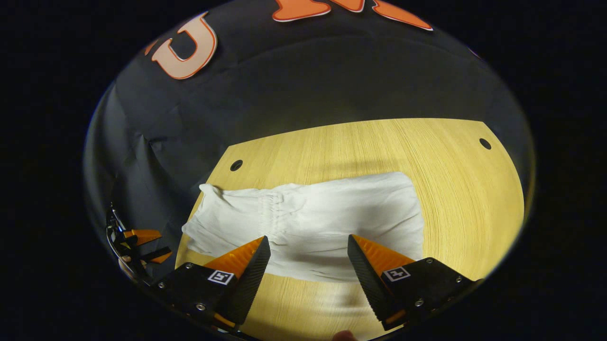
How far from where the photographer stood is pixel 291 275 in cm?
19.6

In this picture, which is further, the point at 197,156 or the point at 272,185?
the point at 197,156

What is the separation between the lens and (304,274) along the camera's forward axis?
192 mm

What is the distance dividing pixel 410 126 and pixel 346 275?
0.468m

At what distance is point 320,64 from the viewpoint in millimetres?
248

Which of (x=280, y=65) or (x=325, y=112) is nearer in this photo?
(x=280, y=65)

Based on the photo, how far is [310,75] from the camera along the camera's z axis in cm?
28.1

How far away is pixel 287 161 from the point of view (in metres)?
0.429

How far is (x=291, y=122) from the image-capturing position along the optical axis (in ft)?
1.482

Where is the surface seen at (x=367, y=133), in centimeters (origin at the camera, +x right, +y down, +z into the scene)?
(18.7, -13.7, 40.6)

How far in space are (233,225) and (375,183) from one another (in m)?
0.328

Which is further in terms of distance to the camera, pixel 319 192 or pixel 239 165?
pixel 239 165

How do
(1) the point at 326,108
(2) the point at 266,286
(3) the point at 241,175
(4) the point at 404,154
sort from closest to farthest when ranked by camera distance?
(2) the point at 266,286
(4) the point at 404,154
(1) the point at 326,108
(3) the point at 241,175

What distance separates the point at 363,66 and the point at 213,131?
545mm

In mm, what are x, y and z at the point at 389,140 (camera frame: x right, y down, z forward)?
(232, -104, 362)

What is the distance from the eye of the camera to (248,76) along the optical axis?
28.3 cm

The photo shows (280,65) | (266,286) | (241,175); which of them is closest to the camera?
(266,286)

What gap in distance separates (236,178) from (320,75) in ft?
1.375

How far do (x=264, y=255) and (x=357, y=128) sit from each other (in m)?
0.446

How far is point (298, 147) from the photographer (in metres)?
0.454

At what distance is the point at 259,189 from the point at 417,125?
0.520 m

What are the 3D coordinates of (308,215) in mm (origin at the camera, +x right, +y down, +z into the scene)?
(7, 85, 264)

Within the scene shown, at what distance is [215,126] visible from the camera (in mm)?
457
